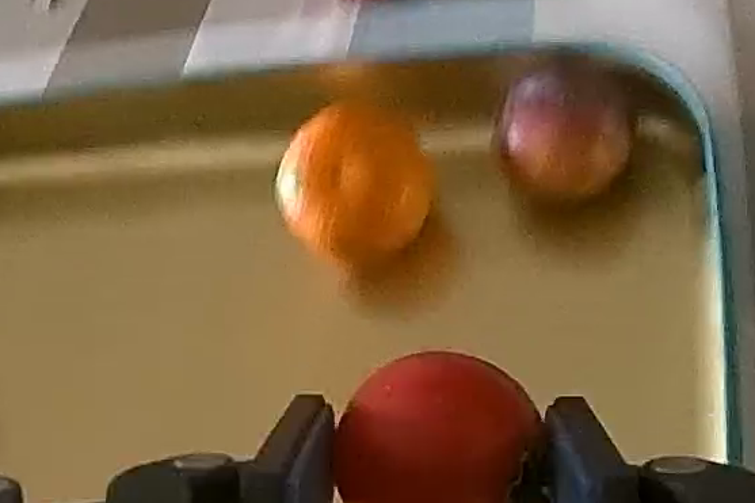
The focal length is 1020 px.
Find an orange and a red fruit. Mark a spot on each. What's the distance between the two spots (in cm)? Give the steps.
Orange: at (355, 179), depth ≈ 26.2 cm
Red fruit: at (431, 448), depth ≈ 12.9 cm
Gap in the image plane ≈ 4.0 cm
Depth gap = 26.2 − 12.9 = 13.3 cm
Distance = √(gap in the image plane² + depth gap²) = √(4.0² + 13.3²) = 13.9 cm
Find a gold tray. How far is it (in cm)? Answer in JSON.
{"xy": [99, 265], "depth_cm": 30.1}
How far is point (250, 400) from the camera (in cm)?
26.0
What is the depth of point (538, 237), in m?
0.272
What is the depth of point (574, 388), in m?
0.241
